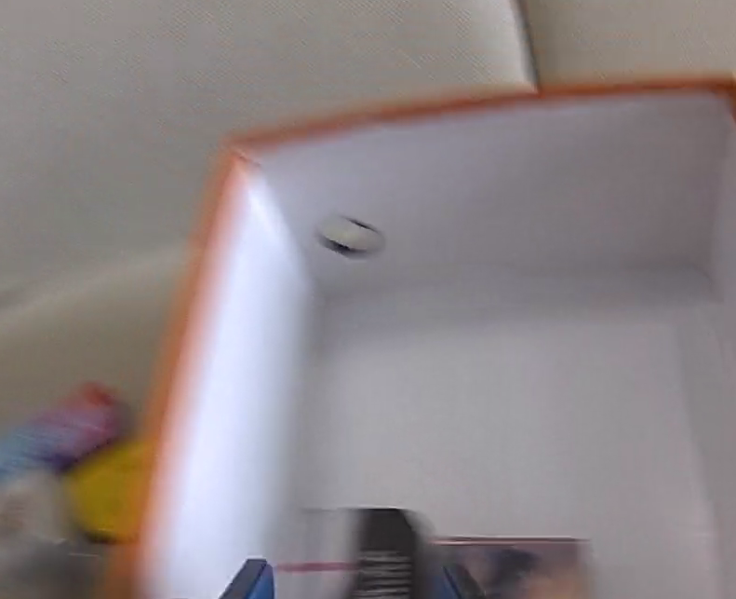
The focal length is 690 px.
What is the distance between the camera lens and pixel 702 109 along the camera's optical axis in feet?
0.835

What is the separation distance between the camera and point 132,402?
1.153ft

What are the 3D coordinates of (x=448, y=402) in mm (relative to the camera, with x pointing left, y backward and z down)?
(-34, -291, 44)

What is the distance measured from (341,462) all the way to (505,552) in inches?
3.30

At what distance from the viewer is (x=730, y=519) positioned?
222 mm

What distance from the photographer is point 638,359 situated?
28.3 centimetres

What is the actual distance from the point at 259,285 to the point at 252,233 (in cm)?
2.3

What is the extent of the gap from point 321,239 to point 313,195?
0.027 metres

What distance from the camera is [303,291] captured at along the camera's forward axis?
0.337 metres

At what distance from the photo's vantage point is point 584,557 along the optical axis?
0.746 ft

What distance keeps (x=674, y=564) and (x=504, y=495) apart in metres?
0.071

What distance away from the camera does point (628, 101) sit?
0.849 ft

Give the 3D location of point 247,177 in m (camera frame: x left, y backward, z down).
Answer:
(0.051, -0.290, -0.053)

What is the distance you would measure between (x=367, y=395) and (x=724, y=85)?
8.11 inches

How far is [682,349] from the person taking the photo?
0.917ft

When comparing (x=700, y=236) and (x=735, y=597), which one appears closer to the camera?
(x=735, y=597)

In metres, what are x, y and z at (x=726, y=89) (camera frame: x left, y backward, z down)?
(-0.143, -0.248, -0.092)

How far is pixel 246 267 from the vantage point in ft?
0.919

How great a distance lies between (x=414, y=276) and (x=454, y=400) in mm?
74

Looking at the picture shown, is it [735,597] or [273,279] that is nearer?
[735,597]
